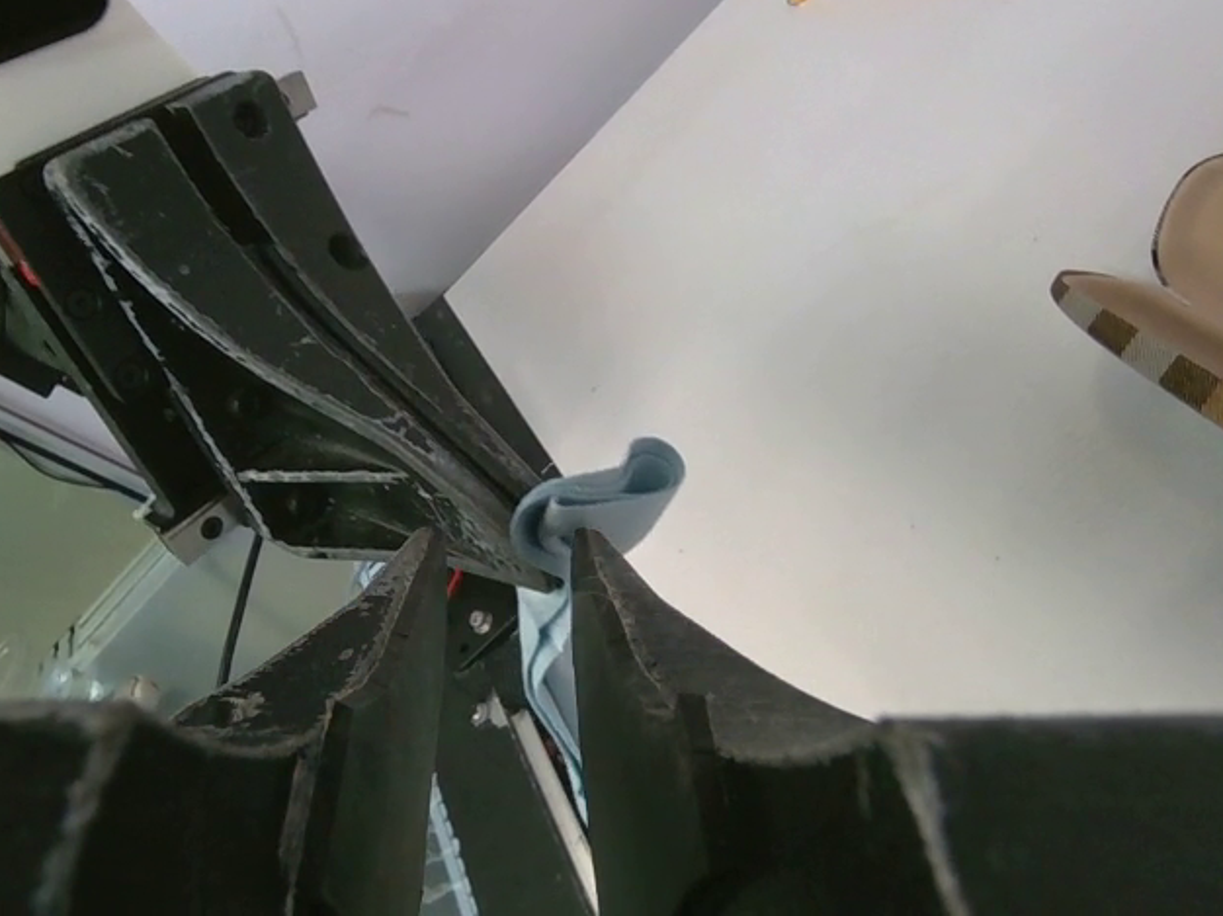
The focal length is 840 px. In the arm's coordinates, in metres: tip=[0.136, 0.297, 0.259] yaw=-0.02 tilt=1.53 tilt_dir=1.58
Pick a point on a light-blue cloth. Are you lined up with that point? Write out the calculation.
Light-blue cloth: at (610, 500)
Going straight down, the gripper lands at: (534, 560)
Offset right in the picture ≈ 0.018 m
Offset up in the picture ≈ 0.004 m
Picture right, in the arm's axes = (cos(yaw), sin(yaw)) = (cos(-0.02), sin(-0.02)) = (1.000, -0.020)
Picture up, in the arm's axes = (-sin(yaw), cos(yaw)) = (0.020, 1.000)
Move = offset right * picture right + offset up * picture up = 0.018 * (1.000, -0.020) + 0.004 * (0.020, 1.000) = (0.018, 0.004) m
Target = tip + move = (0.136, 0.297) + (0.018, 0.004) = (0.154, 0.301) m
Distance to move = sqrt(0.018^2 + 0.004^2) = 0.018 m
Lined up (within 0.02 m)? 0.018 < 0.02, so yes
